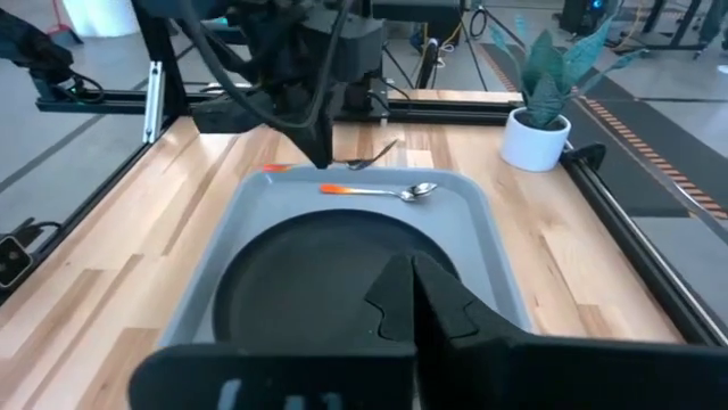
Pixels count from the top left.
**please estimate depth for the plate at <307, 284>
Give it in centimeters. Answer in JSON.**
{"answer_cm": 40.8}

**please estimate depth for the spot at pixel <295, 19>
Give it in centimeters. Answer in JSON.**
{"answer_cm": 26.8}

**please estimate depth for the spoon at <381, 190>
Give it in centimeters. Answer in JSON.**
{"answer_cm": 56.5}

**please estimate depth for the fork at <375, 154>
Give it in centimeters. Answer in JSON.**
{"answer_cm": 65.1}

